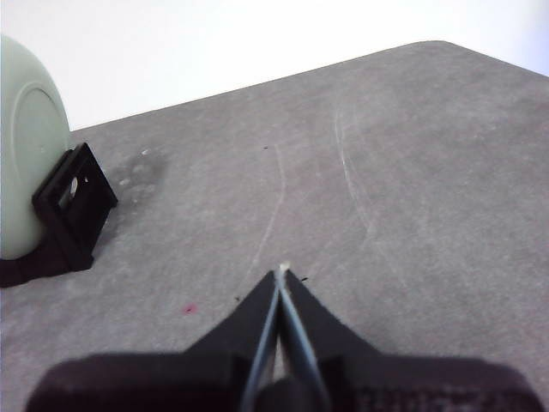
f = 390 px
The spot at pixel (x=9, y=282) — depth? approximately 0.356 meters
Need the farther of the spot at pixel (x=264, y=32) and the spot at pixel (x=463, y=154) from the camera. the spot at pixel (x=264, y=32)
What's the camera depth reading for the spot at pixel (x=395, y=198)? approximately 0.355 meters
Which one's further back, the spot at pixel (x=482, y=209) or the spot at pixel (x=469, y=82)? the spot at pixel (x=469, y=82)
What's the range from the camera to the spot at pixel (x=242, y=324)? approximately 0.090 meters
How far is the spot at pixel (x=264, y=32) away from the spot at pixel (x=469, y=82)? approximately 0.346 meters
